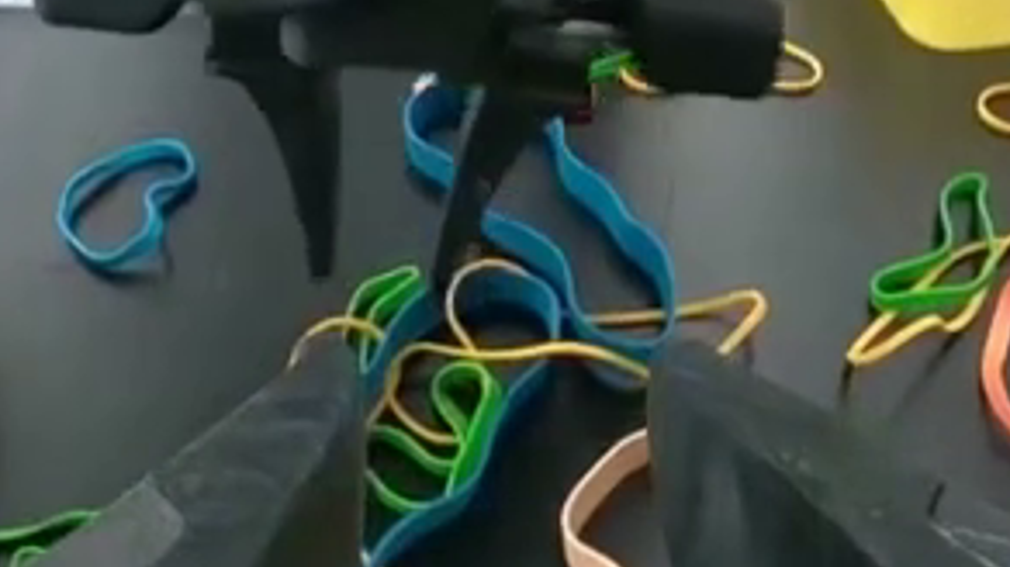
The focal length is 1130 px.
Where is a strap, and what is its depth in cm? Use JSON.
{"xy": [164, 150], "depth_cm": 44.3}
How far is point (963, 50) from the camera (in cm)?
46.0
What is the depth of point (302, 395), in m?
0.091
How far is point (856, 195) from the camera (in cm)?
40.4
